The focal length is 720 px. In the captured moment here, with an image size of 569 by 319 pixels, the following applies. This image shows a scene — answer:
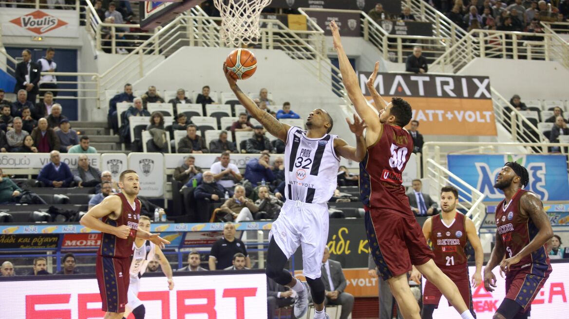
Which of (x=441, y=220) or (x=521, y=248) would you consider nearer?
(x=521, y=248)

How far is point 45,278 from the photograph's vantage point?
9.43m

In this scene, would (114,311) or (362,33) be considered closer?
(114,311)

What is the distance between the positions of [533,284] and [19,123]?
11289 millimetres

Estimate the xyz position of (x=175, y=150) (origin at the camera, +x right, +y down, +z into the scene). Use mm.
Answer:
(-2524, -219, 16625)

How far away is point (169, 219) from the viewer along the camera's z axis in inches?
571

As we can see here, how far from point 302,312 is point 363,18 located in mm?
18697

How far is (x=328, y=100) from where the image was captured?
2081 centimetres

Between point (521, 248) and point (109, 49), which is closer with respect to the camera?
point (521, 248)

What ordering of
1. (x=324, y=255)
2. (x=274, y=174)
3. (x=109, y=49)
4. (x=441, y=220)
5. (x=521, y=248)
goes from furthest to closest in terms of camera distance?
(x=109, y=49)
(x=274, y=174)
(x=324, y=255)
(x=441, y=220)
(x=521, y=248)

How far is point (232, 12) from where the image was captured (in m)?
11.4

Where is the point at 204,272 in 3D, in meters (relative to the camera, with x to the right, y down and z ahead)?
(-1.10, 1.56, 9.99)

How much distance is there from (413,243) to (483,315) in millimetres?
4604

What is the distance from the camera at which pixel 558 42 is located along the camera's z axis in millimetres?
25906

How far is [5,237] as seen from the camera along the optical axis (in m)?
11.1

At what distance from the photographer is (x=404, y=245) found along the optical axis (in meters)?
6.89

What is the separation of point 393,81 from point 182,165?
21.9 feet

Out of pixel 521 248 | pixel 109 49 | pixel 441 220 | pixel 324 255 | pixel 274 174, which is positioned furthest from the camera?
pixel 109 49

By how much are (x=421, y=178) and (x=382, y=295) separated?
6.60 metres

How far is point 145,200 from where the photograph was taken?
13773 millimetres

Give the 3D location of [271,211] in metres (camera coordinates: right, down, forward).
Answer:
(-0.24, 0.99, 13.65)

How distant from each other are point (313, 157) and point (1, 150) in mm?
9545

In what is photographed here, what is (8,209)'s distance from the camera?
1259cm
